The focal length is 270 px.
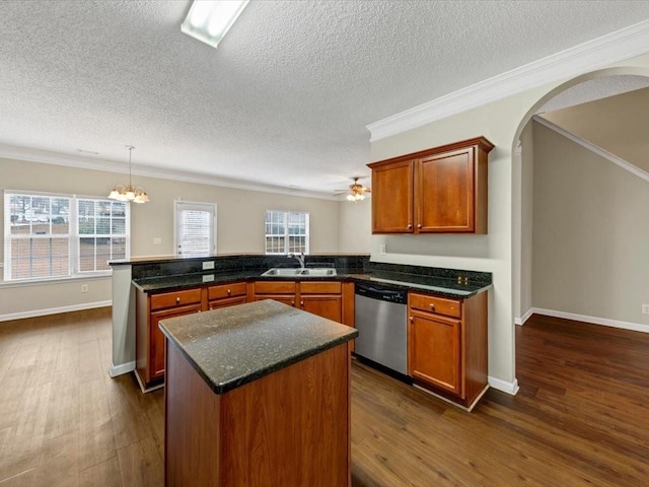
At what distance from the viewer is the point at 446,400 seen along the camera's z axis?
224 cm

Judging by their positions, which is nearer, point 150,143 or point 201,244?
point 150,143

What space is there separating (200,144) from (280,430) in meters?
4.15

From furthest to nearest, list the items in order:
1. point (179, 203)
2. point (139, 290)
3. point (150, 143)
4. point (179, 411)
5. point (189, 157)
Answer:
point (179, 203) → point (189, 157) → point (150, 143) → point (139, 290) → point (179, 411)

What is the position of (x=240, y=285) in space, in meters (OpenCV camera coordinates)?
(-0.92, 0.46, 2.98)

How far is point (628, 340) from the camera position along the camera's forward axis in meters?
3.42

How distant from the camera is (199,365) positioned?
98 centimetres

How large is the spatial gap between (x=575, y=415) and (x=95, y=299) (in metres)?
6.83

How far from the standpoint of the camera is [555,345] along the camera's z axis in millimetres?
3297

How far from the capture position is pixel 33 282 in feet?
14.6

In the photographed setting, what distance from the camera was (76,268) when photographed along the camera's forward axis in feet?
16.0

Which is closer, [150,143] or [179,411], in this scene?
[179,411]

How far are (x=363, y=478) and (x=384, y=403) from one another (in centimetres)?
75

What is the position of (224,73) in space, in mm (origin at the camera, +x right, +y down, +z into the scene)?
(-842, -1431, 2287)

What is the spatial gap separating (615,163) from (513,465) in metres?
4.56

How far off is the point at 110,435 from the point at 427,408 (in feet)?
7.59

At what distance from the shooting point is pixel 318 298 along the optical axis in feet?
9.91

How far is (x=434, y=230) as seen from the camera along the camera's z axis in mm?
2543

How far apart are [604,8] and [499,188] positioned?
3.97 feet

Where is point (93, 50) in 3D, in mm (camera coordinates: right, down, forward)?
(-1694, -1418, 1993)

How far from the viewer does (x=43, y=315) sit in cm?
453

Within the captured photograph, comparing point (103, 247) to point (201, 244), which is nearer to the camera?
point (103, 247)

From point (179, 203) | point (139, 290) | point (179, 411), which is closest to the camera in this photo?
point (179, 411)
